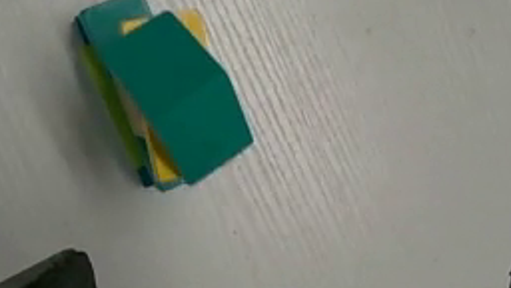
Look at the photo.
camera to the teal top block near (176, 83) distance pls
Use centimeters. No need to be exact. 22 centimeters
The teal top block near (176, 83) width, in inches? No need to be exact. 1 inch
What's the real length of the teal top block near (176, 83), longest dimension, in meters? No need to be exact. 0.05 meters
